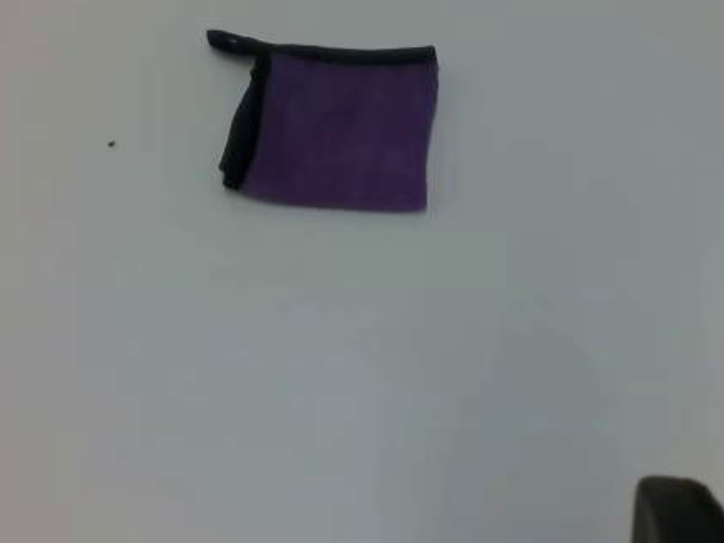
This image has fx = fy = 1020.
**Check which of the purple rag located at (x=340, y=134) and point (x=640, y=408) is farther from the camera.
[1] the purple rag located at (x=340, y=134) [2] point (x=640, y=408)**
1

